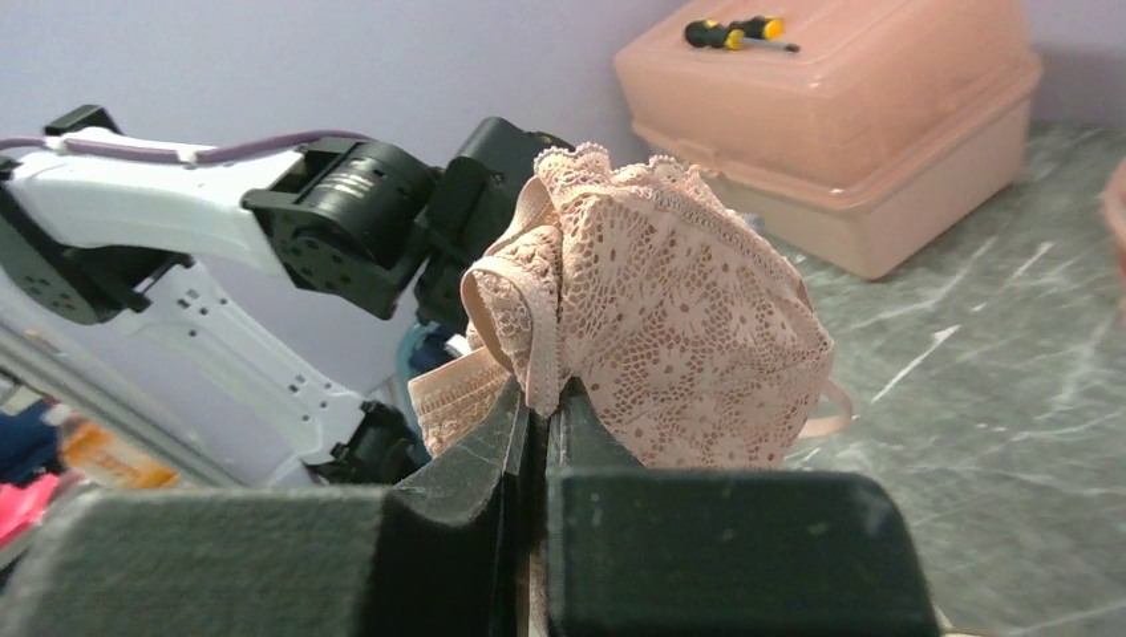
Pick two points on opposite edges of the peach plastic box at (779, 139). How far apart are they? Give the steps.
True span ≈ 40.5 cm
Edges: (643, 139), (1025, 139)
Span in pixels = 1025 − 643 = 382 px
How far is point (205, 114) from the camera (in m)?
0.638
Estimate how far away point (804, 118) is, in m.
0.458
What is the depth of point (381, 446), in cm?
52.5
